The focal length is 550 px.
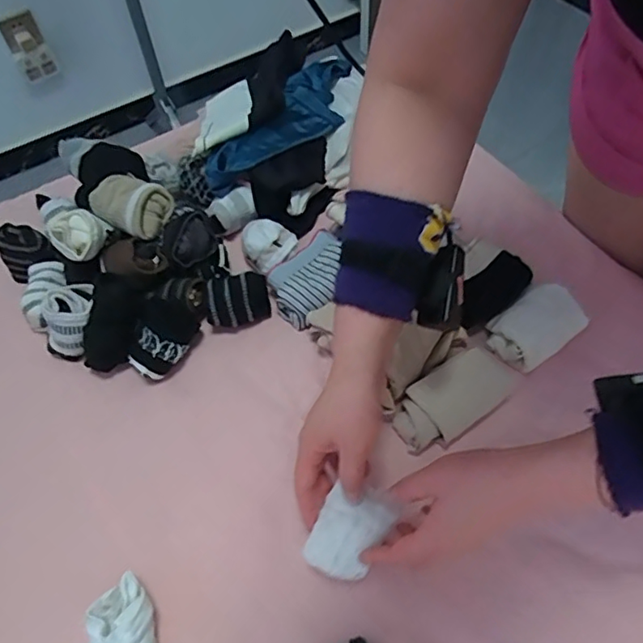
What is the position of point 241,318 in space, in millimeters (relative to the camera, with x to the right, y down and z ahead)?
(-93, -3, 645)

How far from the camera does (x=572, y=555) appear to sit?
19.70 inches

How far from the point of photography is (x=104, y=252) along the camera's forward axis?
0.62 m

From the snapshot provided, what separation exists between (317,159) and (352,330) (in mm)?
364

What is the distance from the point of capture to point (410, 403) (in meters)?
0.56

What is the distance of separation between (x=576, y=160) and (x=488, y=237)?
13.5 centimetres

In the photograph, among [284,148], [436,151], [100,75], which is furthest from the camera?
[100,75]

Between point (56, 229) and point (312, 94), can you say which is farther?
point (312, 94)

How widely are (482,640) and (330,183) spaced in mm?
537

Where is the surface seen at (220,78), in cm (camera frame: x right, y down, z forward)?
(-31.5, -75.8, 172.7)

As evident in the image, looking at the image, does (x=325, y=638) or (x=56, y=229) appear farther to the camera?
(x=56, y=229)

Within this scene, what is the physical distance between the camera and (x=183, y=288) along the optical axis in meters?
0.63

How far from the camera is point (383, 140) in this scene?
1.288 ft

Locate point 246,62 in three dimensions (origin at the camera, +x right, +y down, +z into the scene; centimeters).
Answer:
(-23.8, -82.2, 175.5)

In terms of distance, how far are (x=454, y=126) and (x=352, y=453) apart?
26.2 cm

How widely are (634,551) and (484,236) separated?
0.39 metres

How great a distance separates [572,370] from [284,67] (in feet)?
1.91

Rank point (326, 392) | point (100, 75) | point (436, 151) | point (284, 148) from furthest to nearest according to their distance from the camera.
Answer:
1. point (100, 75)
2. point (284, 148)
3. point (326, 392)
4. point (436, 151)

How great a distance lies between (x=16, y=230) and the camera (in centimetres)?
64.7

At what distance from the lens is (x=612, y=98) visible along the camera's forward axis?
0.57 m

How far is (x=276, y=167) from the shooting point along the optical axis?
697 mm

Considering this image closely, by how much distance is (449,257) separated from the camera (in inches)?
17.72

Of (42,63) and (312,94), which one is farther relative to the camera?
(42,63)
